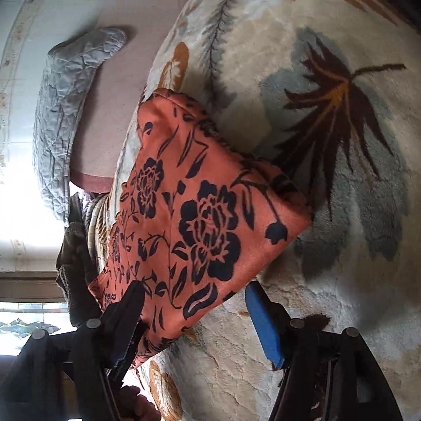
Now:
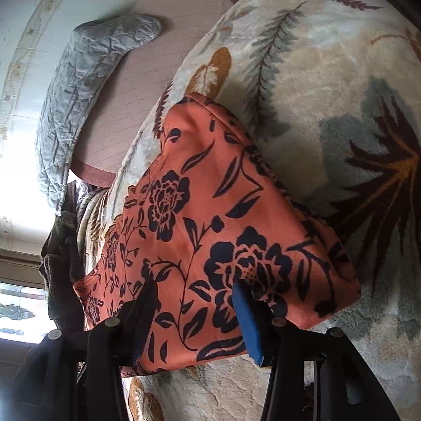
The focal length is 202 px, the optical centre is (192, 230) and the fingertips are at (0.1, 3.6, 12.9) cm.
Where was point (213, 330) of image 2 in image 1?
[191, 285]
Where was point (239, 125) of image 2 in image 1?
[197, 106]
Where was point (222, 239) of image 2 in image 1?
[187, 199]
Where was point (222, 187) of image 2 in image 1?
[182, 157]
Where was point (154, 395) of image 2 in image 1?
[168, 373]
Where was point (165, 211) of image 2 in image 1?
[149, 193]
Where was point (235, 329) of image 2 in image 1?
[202, 279]
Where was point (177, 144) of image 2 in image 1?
[151, 135]
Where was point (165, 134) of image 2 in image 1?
[141, 129]
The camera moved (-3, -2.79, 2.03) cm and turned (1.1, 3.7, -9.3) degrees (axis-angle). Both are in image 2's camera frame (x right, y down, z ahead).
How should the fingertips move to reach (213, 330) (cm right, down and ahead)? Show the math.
Match in image 1: (191, 285)
Lens distortion: too large to triangulate
Depth ≈ 12.9 cm
Right of the camera ≈ 1.5 cm
Down from the camera ≈ 7.1 cm
From the fingertips = (right, down, depth) - fingertips = (1.5, 7.1, 12.9) - (0.1, 3.6, 12.9) = (1.4, 3.5, 0.0) cm
Would the fingertips close on that exact spot? no
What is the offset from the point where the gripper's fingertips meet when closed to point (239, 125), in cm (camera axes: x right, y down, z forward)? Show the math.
Match in image 1: (197, 106)
Lens distortion: too large to triangulate
Depth ≈ 15.6 cm
Right of the camera ≈ 4.1 cm
Down from the camera ≈ -9.2 cm
From the fingertips = (right, down, depth) - fingertips = (4.1, -9.2, 15.6) - (0.1, 3.6, 12.9) = (4.0, -12.8, 2.7) cm
Would the fingertips close on that exact spot? no
